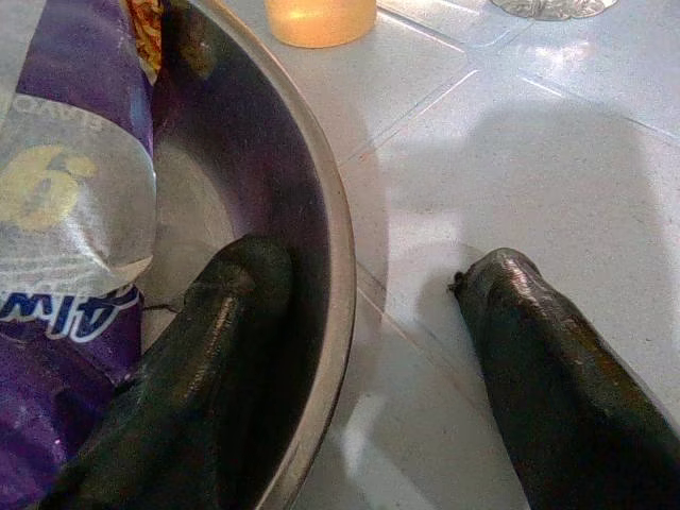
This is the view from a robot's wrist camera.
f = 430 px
Q1. Give the pixel coordinates of a purple packet.
A1. (x=60, y=191)

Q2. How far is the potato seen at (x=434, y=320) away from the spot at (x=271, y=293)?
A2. I don't see a potato.

Q3. Kindly provide the distance between the spot at (x=131, y=357) and the spot at (x=368, y=338).
A3. roughly 5.2 cm

Q4. How far is the spot at (x=355, y=133) from where the picture was taken?
A4. roughly 15.0 cm

